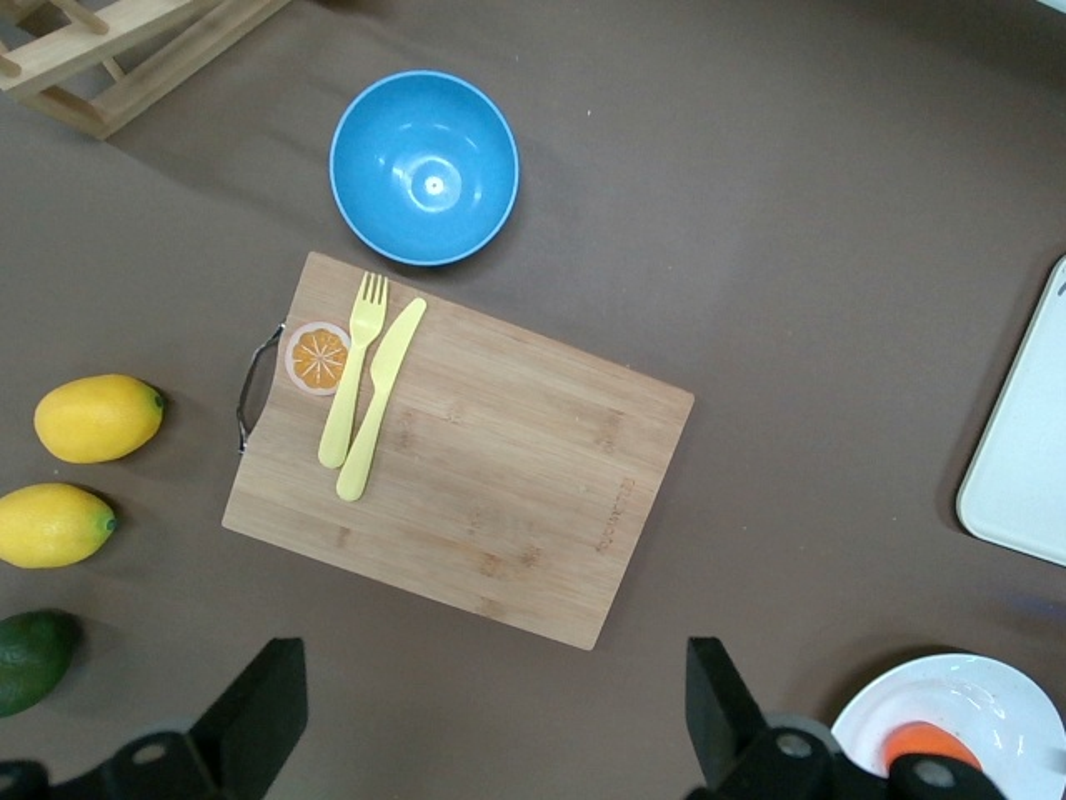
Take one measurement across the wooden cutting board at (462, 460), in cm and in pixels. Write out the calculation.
True size ≈ 32.5 cm
Edges: (270, 389), (642, 528)
Size in pixels = √((642 - 270)² + (528 - 389)²) = 397 px
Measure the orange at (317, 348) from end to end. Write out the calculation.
True size ≈ 5.7 cm
Edges: (304, 389), (327, 321)
Size in pixels = √((327 - 304)² + (389 - 321)²) = 72 px
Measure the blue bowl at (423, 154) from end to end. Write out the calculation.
True size ≈ 13.5 cm
Edges: (355, 99), (492, 235)
Size in pixels = √((492 - 355)² + (235 - 99)²) = 193 px
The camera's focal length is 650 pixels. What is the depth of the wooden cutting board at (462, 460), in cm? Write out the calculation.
Distance = focal length · true size / size in pixels = 650 · 32.5 / 397 = 53.2 cm
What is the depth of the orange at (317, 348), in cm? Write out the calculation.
Distance = focal length · true size / size in pixels = 650 · 5.7 / 72 = 51.5 cm
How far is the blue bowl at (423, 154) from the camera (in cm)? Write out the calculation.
Distance = focal length · true size / size in pixels = 650 · 13.5 / 193 = 45.5 cm
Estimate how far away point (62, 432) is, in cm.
47.4
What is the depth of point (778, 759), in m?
0.100
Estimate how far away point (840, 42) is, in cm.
51.2
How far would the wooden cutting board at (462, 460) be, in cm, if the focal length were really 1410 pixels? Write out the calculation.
Distance = focal length · true size / size in pixels = 1410 · 32.5 / 397 = 115.4 cm
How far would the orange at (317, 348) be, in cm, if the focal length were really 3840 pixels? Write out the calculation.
Distance = focal length · true size / size in pixels = 3840 · 5.7 / 72 = 304.0 cm
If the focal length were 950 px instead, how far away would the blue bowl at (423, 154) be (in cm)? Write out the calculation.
Distance = focal length · true size / size in pixels = 950 · 13.5 / 193 = 66.5 cm
